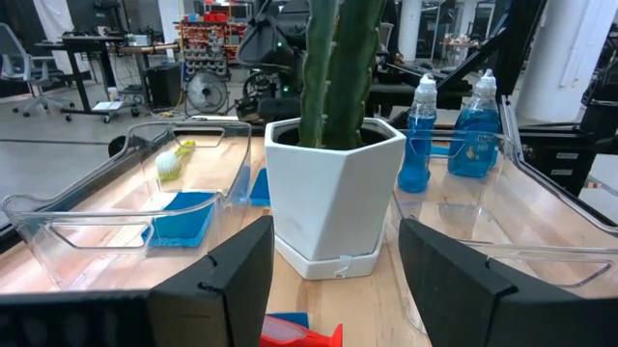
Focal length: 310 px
Prompt: Quick check: fingertips to the white pot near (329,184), along the approach axis, how far?
Response: Along where the gripper points, the separation between its tips and the white pot is 157 millimeters.

Prompt: How far forward must the end effector still travel before its fingertips come level with the cactus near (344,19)?
Response: The approach-axis offset between the TCP and the cactus is 172 millimeters.

Prompt: camera to the blue sponge near (179,229) distance pls
Response: The camera sees the blue sponge near (179,229) at a depth of 352 millimeters.

Prompt: To point the jaws dead-on at the cactus, how much should they move horizontally and vertically in the end effector's frame?
Response: Aiming the tool tip at the cactus without moving forward requires 15 millimeters to the right and 87 millimeters up.

